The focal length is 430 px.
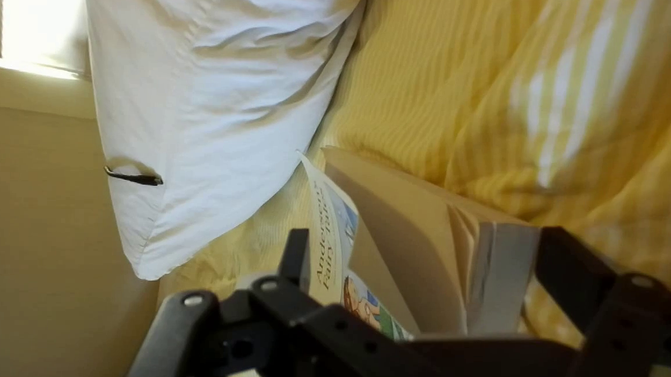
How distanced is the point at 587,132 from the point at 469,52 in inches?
3.82

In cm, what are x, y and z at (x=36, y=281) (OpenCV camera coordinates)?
(-93.1, 28.9, 135.0)

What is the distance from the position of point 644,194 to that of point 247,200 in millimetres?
386

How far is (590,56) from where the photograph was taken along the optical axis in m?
0.130

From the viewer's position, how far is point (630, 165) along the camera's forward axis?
13.7 cm

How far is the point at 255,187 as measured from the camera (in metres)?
0.445

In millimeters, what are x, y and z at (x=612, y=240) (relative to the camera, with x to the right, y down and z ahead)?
(91, 17, 137)

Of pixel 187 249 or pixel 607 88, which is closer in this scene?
pixel 607 88

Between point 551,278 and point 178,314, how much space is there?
0.122 meters

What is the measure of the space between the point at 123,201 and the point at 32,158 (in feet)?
3.391

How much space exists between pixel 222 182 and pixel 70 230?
118.5 centimetres

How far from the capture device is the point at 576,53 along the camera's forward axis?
0.132 m

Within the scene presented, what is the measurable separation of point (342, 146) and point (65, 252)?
135.0 centimetres

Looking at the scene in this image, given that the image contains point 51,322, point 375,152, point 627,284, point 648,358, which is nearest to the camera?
point 648,358

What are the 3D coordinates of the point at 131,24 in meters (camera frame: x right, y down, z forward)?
(-0.168, -0.136, 0.356)

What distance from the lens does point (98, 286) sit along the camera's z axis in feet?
4.687

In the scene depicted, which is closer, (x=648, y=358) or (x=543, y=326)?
(x=648, y=358)

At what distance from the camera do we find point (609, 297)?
10.2 cm

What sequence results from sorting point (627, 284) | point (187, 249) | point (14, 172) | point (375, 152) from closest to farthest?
point (627, 284), point (375, 152), point (187, 249), point (14, 172)

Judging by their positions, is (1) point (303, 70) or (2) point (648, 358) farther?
(1) point (303, 70)

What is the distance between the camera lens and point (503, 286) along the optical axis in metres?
0.151

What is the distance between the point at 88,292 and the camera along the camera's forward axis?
1.422 m

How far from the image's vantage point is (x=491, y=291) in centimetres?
15.0
